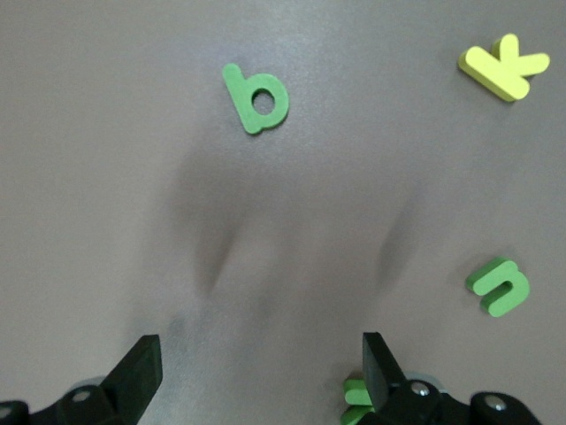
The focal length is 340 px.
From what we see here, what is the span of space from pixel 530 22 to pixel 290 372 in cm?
20.5

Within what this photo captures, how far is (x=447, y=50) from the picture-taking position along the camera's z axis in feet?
0.512

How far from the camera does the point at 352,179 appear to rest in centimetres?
16.6

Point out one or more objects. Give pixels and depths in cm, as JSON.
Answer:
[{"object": "green letter", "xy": [357, 403], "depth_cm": 17.7}]

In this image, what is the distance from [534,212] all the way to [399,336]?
0.091m

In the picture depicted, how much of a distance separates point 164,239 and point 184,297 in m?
0.032

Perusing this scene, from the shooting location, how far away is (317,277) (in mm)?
174

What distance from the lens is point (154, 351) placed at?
141mm

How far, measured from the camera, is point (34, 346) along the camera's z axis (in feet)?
0.592

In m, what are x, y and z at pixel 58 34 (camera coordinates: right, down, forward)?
(-0.104, -0.082, 0.155)

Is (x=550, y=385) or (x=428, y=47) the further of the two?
(x=550, y=385)

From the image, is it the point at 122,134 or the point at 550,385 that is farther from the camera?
the point at 550,385

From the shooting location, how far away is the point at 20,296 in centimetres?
17.6

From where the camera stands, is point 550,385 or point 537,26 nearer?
point 537,26

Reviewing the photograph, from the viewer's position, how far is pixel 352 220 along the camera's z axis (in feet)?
0.554

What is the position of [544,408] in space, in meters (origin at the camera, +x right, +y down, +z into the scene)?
(0.142, 0.106, 0.186)

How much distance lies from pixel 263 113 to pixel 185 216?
6.3 cm

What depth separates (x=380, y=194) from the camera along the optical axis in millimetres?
167
